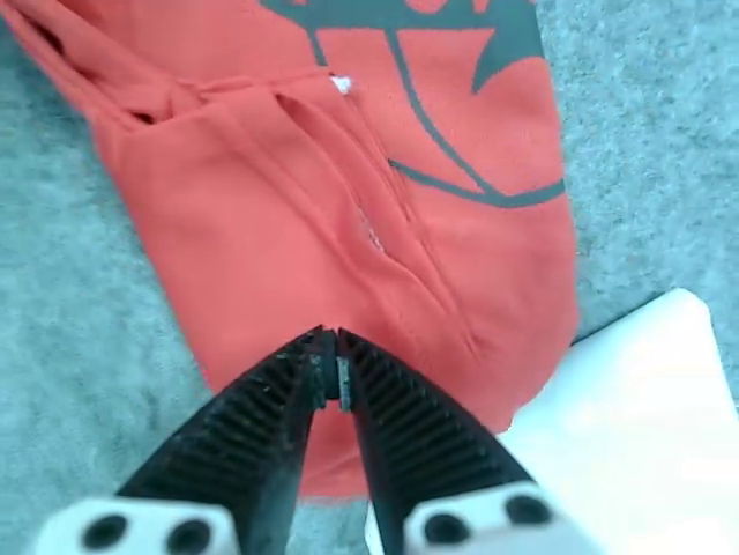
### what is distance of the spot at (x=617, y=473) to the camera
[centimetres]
19.4 cm.

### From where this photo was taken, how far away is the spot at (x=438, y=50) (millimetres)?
149 mm.

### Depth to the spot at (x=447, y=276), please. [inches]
6.3 in.

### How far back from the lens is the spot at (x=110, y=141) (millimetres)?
136 mm.

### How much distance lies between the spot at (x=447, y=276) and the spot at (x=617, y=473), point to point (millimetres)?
105 mm.

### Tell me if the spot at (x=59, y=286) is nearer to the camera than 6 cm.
No.

